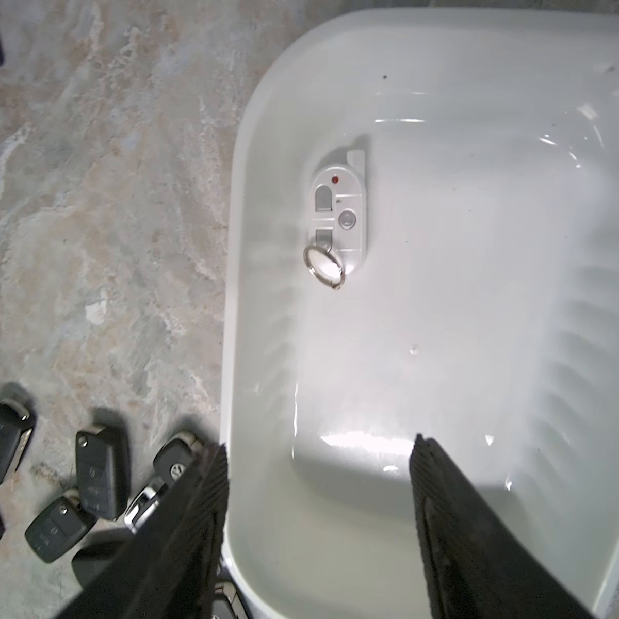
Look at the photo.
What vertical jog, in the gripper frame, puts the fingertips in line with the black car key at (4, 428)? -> Down 9.1 centimetres
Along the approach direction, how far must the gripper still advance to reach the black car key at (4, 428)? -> 11.6 centimetres
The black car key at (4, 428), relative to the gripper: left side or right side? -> Left
